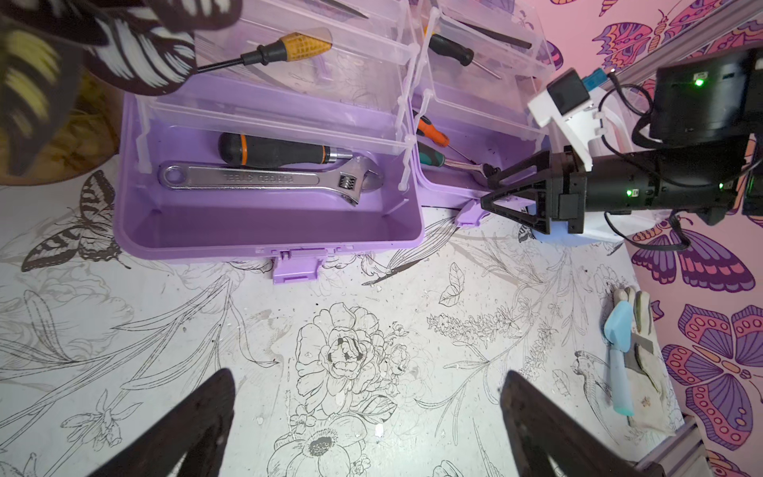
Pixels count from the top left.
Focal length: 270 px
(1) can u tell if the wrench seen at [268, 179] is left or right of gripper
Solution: Left, I think.
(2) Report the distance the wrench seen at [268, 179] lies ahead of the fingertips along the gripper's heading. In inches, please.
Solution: The wrench seen at [268, 179]: 9 inches.
